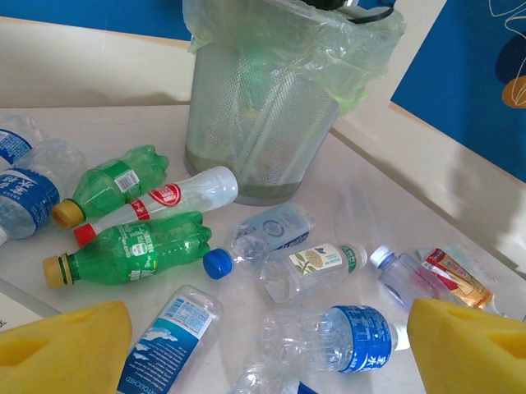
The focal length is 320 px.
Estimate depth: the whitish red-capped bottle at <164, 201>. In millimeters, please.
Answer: 383 millimeters
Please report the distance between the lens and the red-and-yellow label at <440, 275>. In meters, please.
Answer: 0.437 meters
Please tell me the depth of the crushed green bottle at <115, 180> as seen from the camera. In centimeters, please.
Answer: 37.8 centimeters
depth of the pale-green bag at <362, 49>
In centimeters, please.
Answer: 35.5 centimeters
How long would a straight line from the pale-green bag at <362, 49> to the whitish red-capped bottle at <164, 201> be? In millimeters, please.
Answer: 283 millimeters
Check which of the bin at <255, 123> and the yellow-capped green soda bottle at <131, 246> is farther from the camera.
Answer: The bin
